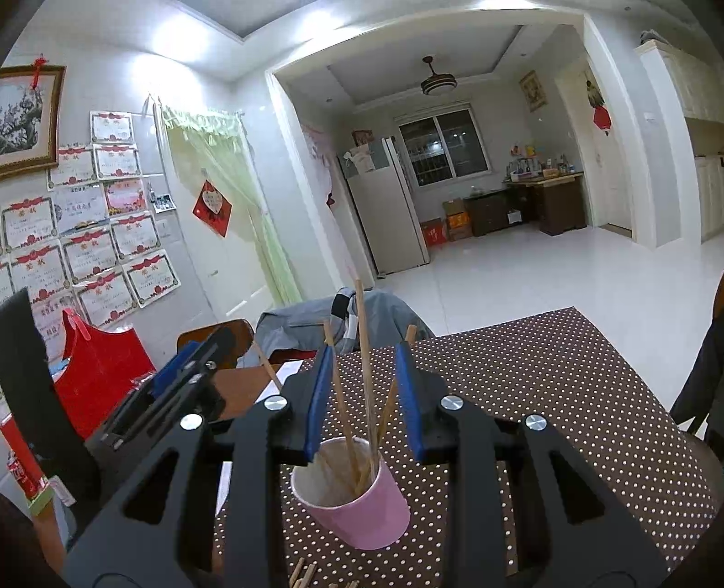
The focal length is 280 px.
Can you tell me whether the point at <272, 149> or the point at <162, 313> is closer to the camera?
Depth-wise, of the point at <272, 149> and the point at <162, 313>, the nearer is the point at <162, 313>.
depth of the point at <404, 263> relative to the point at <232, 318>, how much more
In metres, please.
The range offset of the point at <404, 263> beyond the point at <232, 318> is 2.002 m.
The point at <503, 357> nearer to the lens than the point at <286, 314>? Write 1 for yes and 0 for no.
1
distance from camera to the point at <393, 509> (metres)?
The point at <393, 509> appears at a camera distance of 0.192 m.
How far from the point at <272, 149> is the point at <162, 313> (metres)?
Measured in 3D, the distance from the point at <162, 313> to the point at <272, 149> is 1.577 m.
